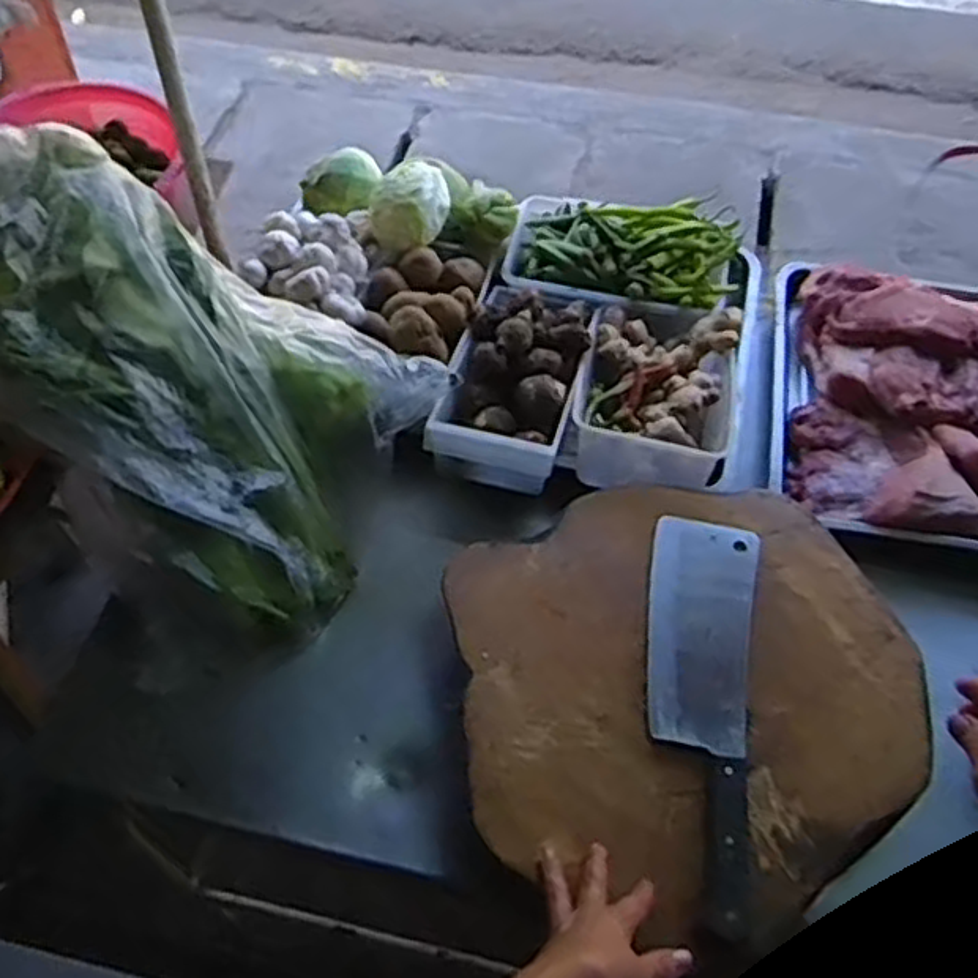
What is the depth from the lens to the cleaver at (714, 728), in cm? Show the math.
Edges: (727, 526), (714, 936)
Actual span across the view: about 34.1 cm
Span in pixels = sqrt((727 - 714)^2 + (936 - 526)^2) = 410 px
Focal length: about 940 px
Distance = focal length * actual span / span in pixels = 940 * 34.1 / 410 = 78.2 cm
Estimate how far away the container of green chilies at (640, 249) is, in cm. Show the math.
Edges: (504, 263), (745, 265)
Actual span across the view: about 28.7 cm
Span in pixels = sqrt((745 - 504)^2 + (265 - 263)^2) = 241 px
Distance = focal length * actual span / span in pixels = 940 * 28.7 / 241 = 111.9 cm
